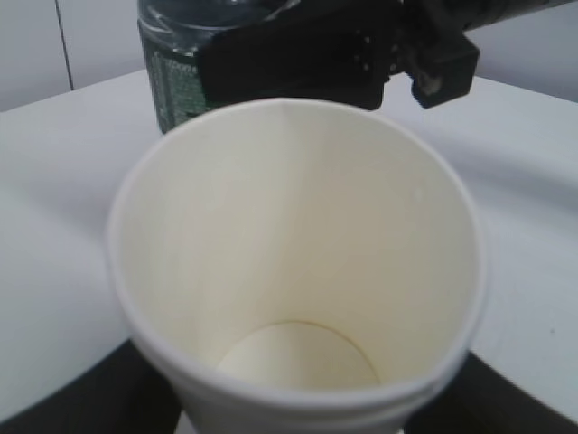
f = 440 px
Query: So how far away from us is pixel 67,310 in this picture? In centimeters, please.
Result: 21.3 cm
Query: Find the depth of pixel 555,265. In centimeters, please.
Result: 27.9 cm
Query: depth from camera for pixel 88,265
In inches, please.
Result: 9.4 in
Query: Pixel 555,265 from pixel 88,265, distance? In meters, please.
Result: 0.276 m
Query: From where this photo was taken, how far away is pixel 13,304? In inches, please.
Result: 8.4 in
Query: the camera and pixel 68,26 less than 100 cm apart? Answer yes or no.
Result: yes
